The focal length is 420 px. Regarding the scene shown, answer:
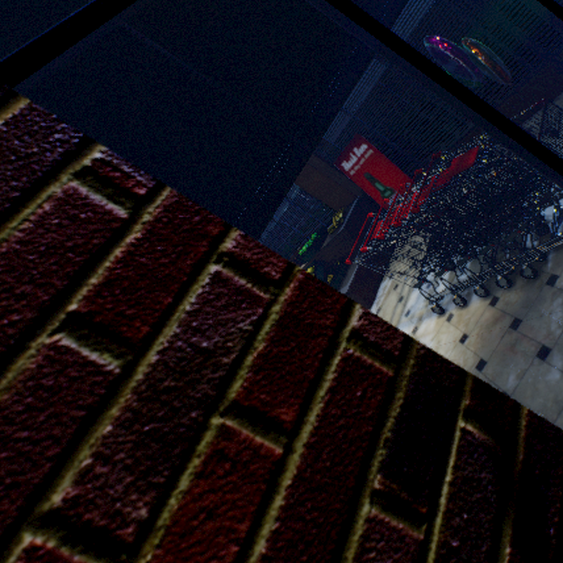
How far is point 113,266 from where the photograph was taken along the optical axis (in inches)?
22.5

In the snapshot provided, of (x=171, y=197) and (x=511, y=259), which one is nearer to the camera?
(x=171, y=197)

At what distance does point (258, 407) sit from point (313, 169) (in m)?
6.90

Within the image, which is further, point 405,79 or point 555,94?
point 405,79

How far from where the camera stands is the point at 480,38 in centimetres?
457

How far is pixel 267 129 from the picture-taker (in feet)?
4.63

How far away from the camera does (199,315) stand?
59 cm

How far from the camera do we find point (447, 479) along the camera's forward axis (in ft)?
2.04

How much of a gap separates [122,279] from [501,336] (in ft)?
11.2

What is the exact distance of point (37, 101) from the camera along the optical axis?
47.3 inches

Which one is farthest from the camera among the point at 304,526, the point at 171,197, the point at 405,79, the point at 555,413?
the point at 405,79

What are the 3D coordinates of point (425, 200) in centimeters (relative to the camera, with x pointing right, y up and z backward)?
(122, 69, -339)

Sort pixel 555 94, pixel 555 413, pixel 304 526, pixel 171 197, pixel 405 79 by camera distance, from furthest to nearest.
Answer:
pixel 405 79
pixel 555 94
pixel 555 413
pixel 171 197
pixel 304 526

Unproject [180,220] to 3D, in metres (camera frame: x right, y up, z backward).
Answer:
(-0.14, 0.09, -0.62)

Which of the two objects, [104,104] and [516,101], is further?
[516,101]

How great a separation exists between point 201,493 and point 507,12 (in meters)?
5.11

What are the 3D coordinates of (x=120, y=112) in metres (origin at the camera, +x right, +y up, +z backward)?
(-0.47, 0.51, -1.27)

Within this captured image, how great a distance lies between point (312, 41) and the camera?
1620mm

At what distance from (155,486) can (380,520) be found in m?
0.29

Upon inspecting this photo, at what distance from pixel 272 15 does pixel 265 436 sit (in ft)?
5.35

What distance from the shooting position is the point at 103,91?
1.28 meters

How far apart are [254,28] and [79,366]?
4.86ft

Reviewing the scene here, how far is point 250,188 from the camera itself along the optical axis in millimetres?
1321
